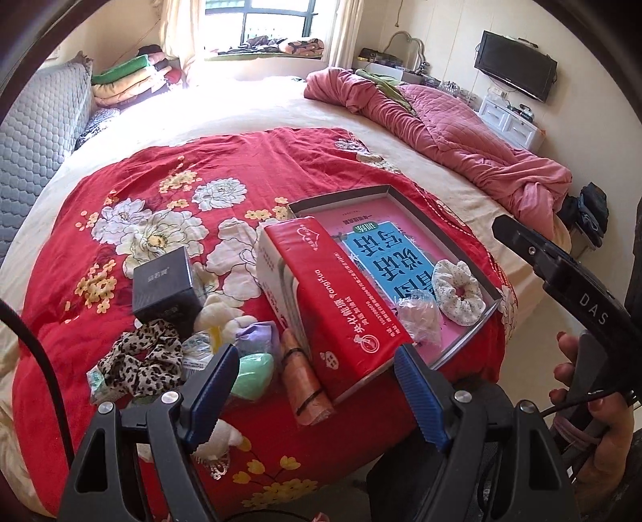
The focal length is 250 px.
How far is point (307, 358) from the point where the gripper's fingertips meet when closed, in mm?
105

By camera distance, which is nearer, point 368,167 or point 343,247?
point 343,247

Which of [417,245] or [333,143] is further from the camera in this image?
[333,143]

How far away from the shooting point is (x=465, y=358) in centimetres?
28.6

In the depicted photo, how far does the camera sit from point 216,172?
1.525 feet

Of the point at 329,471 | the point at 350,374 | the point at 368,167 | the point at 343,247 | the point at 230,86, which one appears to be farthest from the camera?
the point at 230,86

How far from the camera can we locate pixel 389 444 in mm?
233

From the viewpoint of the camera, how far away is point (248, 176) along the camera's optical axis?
46.0 centimetres

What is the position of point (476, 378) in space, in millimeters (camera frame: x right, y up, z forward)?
(235, -145, 291)

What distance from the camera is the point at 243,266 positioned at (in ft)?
1.020

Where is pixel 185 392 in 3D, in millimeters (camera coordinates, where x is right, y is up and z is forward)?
(-49, -41, 74)

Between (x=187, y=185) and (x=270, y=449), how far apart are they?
1.553 ft

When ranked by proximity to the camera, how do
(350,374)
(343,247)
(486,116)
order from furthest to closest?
(486,116), (343,247), (350,374)

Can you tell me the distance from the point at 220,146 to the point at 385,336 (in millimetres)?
588

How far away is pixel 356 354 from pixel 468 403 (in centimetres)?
11.6

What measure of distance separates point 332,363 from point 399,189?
0.431 m

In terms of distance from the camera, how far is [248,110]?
764mm

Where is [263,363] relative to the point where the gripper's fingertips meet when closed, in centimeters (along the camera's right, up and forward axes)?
(-4.8, -3.8, 7.7)

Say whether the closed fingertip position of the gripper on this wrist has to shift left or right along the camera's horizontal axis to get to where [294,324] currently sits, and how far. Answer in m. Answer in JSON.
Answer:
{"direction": "left", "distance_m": 0.022}

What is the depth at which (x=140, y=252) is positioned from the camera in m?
0.305

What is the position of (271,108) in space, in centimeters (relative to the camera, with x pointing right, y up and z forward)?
(-19.0, 68.8, 79.7)

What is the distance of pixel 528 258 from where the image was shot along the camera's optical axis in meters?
0.113

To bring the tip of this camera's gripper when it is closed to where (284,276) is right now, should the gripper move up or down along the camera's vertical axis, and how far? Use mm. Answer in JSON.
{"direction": "up", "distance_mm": 39}

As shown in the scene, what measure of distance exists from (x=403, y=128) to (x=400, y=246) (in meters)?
0.628

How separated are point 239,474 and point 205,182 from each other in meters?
0.492

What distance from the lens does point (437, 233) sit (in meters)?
0.393
